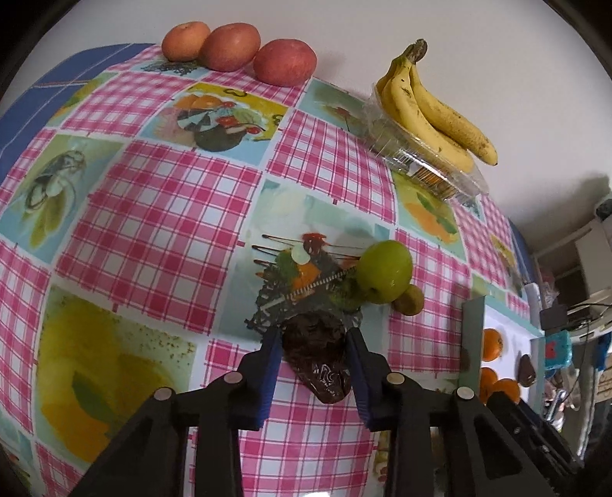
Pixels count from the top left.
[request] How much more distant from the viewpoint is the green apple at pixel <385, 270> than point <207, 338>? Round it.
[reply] 1 in
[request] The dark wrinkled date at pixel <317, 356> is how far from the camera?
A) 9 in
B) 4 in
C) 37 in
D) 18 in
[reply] B) 4 in
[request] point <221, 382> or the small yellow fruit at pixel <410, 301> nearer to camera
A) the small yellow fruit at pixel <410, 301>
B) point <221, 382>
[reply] B) point <221, 382>
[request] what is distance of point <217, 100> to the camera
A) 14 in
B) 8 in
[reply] B) 8 in
